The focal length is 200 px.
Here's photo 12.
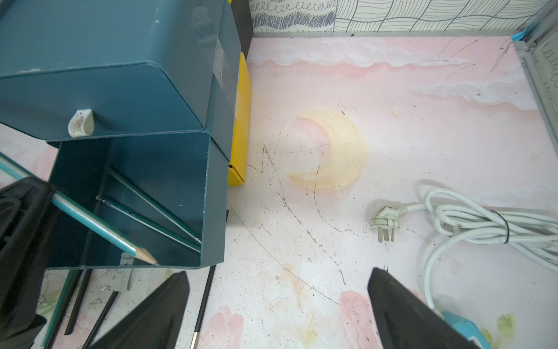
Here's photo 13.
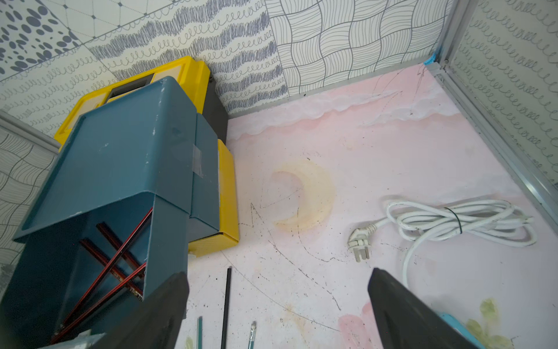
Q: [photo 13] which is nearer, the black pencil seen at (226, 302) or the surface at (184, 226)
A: The surface at (184, 226).
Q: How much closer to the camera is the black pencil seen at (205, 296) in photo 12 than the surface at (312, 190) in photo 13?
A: 12.4 centimeters.
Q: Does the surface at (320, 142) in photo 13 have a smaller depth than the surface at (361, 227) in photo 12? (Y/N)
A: N.
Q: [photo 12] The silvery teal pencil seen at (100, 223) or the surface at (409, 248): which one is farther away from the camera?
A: The surface at (409, 248).
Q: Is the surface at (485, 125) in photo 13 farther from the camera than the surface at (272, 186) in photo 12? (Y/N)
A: Y.
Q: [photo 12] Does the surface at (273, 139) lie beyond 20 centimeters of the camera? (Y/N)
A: Y.
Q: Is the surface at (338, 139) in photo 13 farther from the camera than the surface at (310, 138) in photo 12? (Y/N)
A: Y.
